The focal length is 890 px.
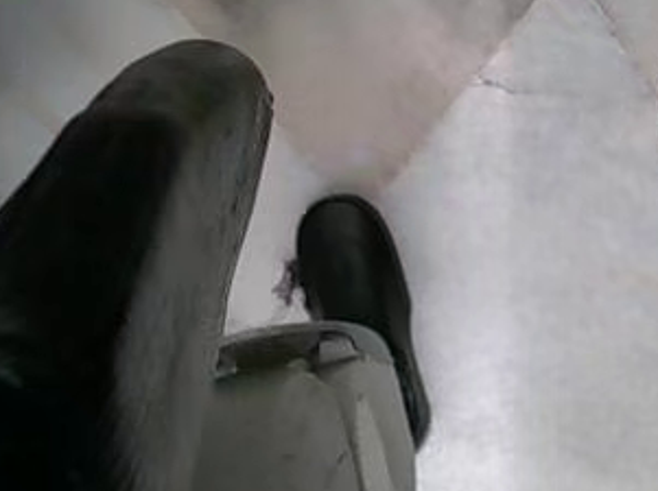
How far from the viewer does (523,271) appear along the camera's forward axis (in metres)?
0.630

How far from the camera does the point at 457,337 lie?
64.4 centimetres

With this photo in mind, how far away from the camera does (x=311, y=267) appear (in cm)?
62.2

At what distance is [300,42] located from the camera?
61.9 cm

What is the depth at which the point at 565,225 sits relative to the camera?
2.038 ft

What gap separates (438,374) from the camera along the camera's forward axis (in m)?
0.650

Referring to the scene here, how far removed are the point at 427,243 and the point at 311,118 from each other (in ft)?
0.400

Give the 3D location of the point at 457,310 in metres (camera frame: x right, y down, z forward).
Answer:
(0.095, 0.047, 0.640)

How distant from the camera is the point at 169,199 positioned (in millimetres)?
70

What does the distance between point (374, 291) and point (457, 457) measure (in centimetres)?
15.1

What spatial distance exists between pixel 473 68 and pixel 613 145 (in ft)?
0.377

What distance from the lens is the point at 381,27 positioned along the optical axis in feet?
2.005

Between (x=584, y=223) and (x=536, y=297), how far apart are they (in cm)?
6.4

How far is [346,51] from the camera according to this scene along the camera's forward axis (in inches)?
24.27

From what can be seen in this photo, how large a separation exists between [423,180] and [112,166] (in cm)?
56.5

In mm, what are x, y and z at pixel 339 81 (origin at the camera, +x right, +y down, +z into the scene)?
(9, -117, 621)

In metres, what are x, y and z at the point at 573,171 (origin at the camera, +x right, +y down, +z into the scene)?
(0.176, -0.053, 0.614)
